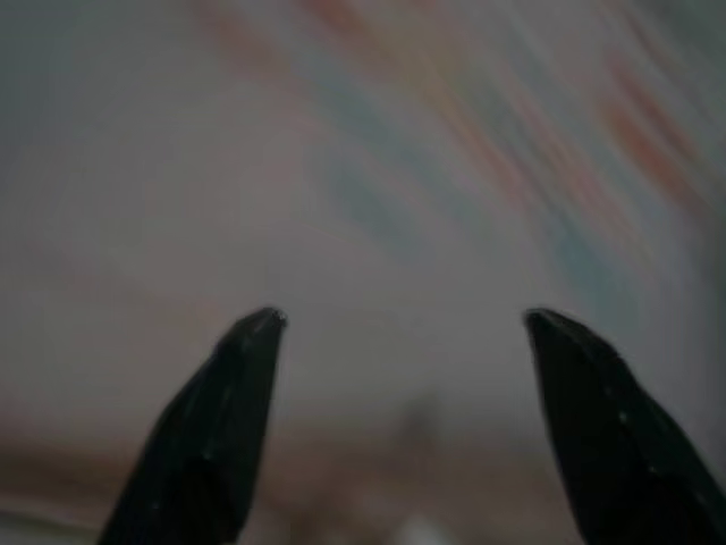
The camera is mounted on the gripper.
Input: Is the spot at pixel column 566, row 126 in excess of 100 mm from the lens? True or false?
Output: true
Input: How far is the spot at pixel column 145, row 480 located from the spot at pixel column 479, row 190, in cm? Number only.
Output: 19.8
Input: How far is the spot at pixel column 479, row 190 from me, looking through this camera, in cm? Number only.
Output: 22.8
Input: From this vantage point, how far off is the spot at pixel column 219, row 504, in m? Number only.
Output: 0.072
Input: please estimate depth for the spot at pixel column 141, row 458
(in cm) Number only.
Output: 6.9
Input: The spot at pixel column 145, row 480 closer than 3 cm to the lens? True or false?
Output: false
